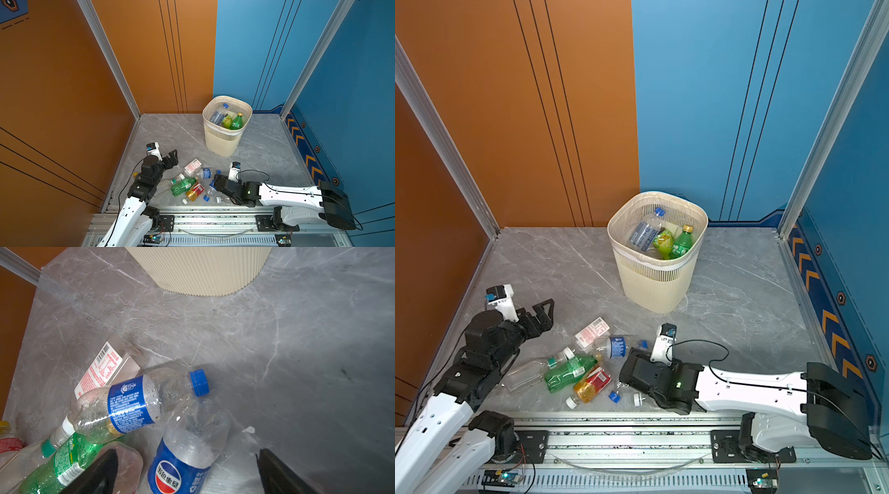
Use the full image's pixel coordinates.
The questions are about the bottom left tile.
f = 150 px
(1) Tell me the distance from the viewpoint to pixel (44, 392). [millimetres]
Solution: 335 millimetres
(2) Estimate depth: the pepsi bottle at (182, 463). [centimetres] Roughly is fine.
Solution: 13 centimetres
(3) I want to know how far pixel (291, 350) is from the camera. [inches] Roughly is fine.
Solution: 7 inches
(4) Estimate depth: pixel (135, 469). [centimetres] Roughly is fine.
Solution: 18 centimetres
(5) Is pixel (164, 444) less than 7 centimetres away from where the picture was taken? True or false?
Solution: False
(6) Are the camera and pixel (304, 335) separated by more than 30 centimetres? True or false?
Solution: False
